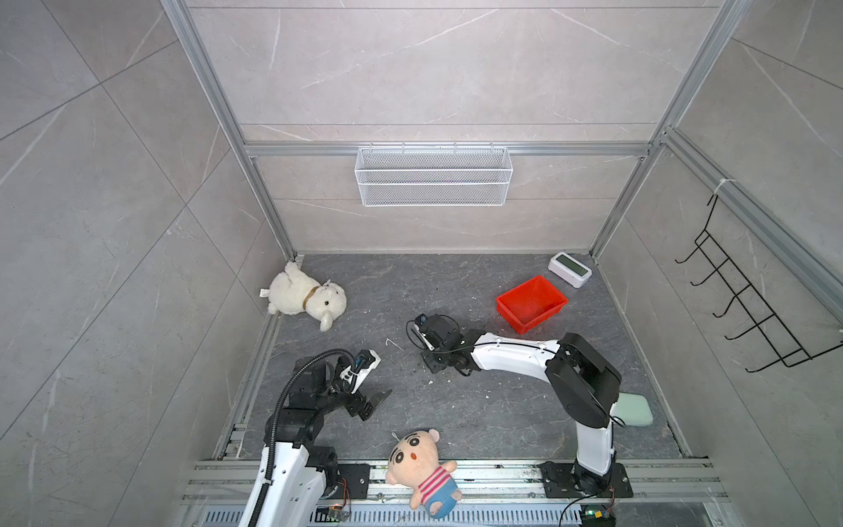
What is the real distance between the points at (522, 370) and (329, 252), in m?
0.921
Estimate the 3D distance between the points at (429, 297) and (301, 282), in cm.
41.9
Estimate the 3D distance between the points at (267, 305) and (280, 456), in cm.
60.3
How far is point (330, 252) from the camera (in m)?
1.261
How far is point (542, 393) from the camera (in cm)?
88.9
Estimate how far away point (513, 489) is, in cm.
74.2
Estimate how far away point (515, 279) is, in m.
1.162
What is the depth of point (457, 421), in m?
0.843
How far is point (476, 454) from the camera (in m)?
0.790
